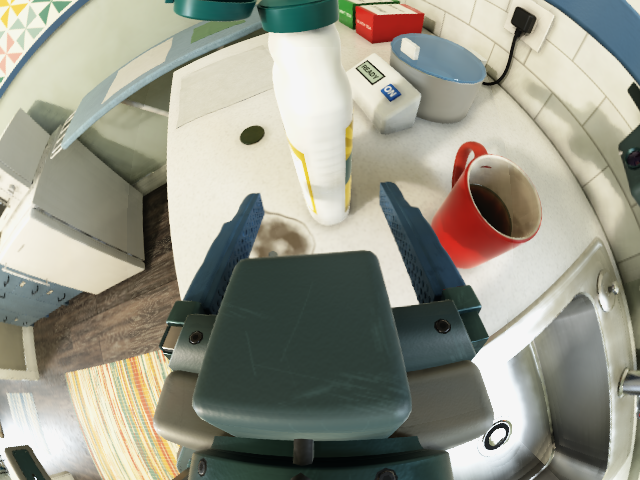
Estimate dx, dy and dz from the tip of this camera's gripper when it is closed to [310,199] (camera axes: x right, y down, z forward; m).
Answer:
(-0.009, -0.006, 0.045)

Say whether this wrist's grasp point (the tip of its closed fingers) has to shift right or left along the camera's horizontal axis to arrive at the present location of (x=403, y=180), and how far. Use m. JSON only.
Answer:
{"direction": "right", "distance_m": 0.096}

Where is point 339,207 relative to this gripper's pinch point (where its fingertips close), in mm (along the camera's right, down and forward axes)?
(17, 0, 54)

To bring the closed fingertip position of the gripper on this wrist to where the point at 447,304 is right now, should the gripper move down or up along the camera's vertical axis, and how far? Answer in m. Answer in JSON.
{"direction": "down", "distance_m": 0.047}

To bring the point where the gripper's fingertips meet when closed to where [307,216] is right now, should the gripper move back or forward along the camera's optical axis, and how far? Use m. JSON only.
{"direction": "forward", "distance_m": 0.097}

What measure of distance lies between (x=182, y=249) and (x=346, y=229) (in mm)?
194

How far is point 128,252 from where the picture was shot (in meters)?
1.09

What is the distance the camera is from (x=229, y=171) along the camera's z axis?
0.967 ft

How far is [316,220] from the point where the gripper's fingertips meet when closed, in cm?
8.7

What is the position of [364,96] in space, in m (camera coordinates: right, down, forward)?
(0.059, -0.189, 0.283)

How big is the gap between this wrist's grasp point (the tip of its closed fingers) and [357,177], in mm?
124

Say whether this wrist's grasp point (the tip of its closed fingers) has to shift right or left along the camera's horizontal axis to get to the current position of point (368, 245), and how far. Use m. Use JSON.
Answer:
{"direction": "right", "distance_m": 0.049}

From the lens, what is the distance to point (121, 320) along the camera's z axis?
1155 mm

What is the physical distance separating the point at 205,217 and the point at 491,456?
2.122ft

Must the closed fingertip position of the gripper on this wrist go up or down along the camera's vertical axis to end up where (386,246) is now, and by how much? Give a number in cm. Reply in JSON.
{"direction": "down", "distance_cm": 3.6}

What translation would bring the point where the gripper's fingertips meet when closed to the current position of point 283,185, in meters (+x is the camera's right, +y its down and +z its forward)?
(-0.043, -0.034, 0.113)

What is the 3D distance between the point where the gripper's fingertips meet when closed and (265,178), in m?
0.14

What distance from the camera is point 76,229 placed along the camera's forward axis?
735 millimetres

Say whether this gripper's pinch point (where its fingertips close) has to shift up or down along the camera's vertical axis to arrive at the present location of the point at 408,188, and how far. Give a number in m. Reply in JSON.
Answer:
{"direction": "up", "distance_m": 0.030}

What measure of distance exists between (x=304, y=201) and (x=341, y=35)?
1.412ft
